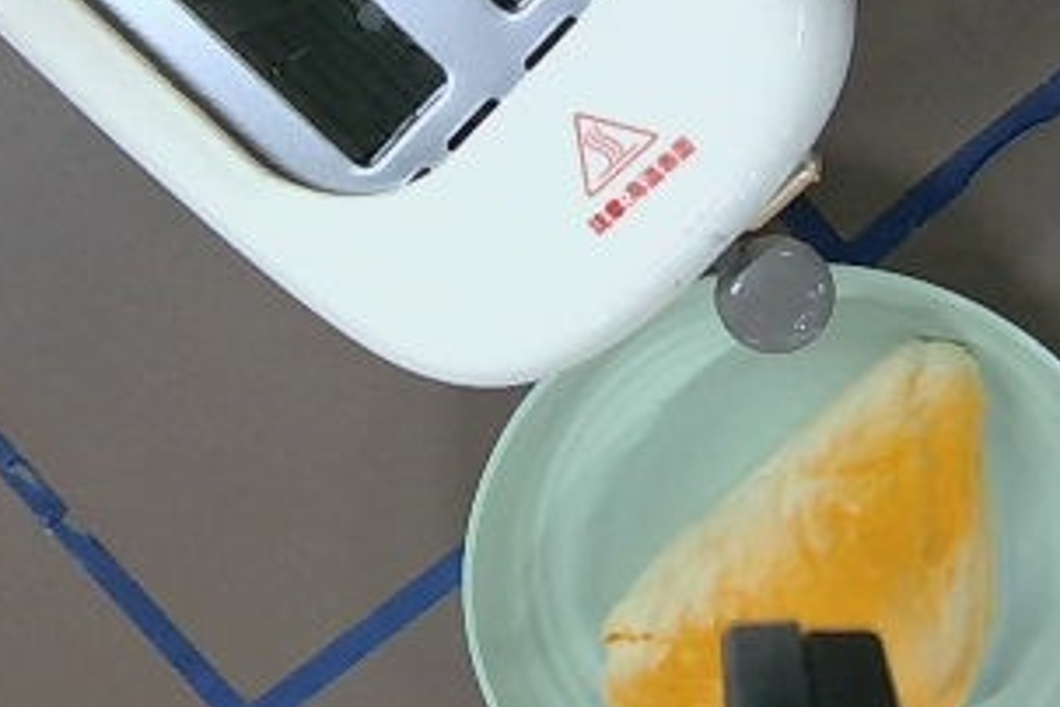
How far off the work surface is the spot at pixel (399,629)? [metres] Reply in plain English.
Its height is 0.000 m.
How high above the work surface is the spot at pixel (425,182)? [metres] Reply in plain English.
It's 0.155 m up.
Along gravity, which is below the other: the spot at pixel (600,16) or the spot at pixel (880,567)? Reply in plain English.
It's the spot at pixel (880,567).
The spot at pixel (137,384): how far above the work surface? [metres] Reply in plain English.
Its height is 0.000 m.
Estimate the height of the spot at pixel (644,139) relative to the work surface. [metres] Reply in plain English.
Its height is 0.157 m.
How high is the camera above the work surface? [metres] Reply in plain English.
It's 0.449 m up.
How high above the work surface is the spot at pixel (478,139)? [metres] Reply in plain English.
It's 0.155 m up.
